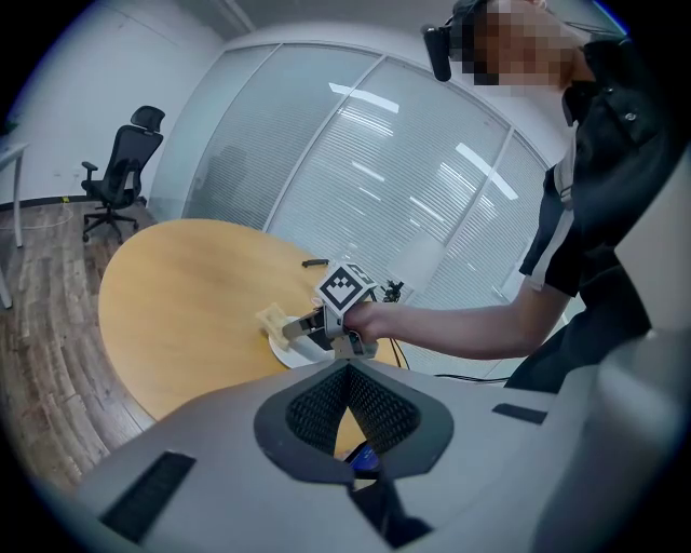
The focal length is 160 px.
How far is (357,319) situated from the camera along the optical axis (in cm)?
26.2

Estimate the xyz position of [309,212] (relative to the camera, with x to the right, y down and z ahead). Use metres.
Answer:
(-0.246, -0.426, 1.017)

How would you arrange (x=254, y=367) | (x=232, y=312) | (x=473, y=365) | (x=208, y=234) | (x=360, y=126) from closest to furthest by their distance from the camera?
(x=254, y=367)
(x=232, y=312)
(x=208, y=234)
(x=360, y=126)
(x=473, y=365)

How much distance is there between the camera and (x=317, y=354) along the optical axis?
334 mm

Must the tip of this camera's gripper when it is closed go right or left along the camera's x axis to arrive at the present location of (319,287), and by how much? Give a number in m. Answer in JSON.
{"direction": "left", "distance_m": 0.053}

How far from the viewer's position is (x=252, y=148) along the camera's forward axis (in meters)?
0.972

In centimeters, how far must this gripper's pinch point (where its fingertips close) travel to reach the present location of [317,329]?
19.1

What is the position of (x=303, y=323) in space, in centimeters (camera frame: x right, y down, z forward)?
(-7.7, 8.4, 28.0)

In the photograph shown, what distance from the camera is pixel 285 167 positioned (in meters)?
0.970

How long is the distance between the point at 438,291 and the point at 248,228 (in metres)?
1.238

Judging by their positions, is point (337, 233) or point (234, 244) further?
point (337, 233)

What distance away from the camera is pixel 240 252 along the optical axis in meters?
0.536

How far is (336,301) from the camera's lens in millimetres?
250

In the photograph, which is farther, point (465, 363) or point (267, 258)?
point (465, 363)

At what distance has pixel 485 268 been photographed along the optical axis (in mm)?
928

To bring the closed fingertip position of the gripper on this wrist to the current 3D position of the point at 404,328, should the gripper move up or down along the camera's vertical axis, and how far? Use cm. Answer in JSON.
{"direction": "down", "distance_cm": 3.1}

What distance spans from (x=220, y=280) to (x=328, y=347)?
1.054ft

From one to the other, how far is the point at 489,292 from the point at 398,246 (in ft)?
2.528

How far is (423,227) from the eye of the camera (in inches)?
37.08

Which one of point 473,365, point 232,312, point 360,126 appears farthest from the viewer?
point 473,365

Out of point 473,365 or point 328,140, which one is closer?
point 328,140

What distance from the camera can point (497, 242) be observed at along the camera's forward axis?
877 mm

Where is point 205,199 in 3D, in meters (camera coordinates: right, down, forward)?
(-1.287, -0.708, 1.125)

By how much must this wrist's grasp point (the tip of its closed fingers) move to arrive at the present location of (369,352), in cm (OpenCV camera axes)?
(3.3, 8.3, 16.4)

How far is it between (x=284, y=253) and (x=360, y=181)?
641 mm

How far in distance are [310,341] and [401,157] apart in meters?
1.125

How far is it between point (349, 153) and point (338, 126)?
230mm
